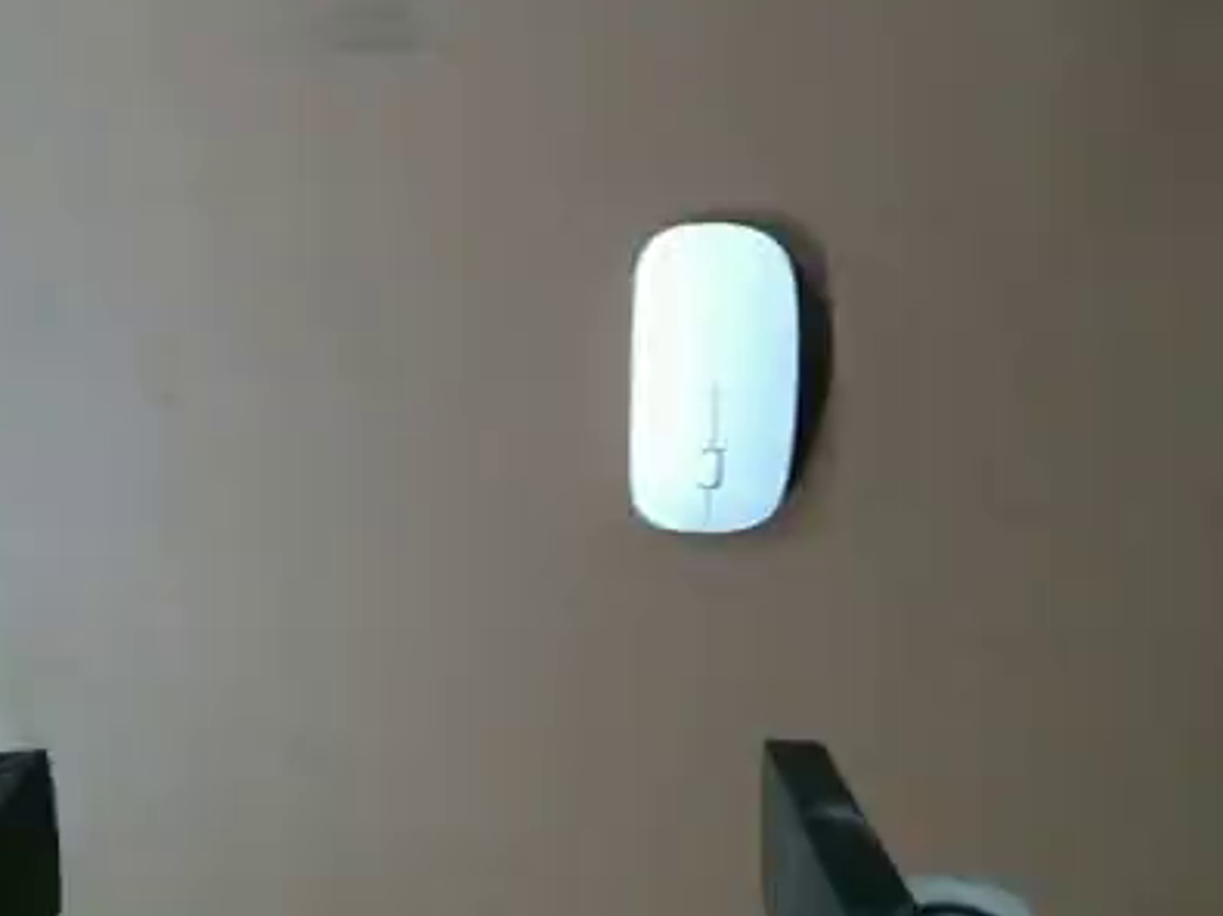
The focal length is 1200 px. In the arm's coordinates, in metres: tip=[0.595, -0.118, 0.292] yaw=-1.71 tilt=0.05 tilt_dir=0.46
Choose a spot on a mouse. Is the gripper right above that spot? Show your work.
Mouse: at (716, 369)
Going straight down, the gripper lands at: (483, 422)
Error right in the picture ≈ 0.082 m
Error up in the picture ≈ 0.023 m
Picture right, in the arm's axes = (cos(yaw), sin(yaw)) = (cos(-1.71), sin(-1.71)) = (-0.139, -0.990)
Picture up, in the arm's axes = (-sin(yaw), cos(yaw)) = (0.990, -0.139)
Move = error right * picture right + error up * picture up = 0.082 * (-0.139, -0.990) + 0.023 * (0.990, -0.139) = (0.011, -0.084) m
Goal = tip + move = (0.595, -0.118) + (0.011, -0.084) = (0.606, -0.202) m
Length of the move = sqrt(0.011^2 + (-0.084)^2) = 0.085 m
Lined up (within 0.02 m)? 0.085 >= 0.02, so no
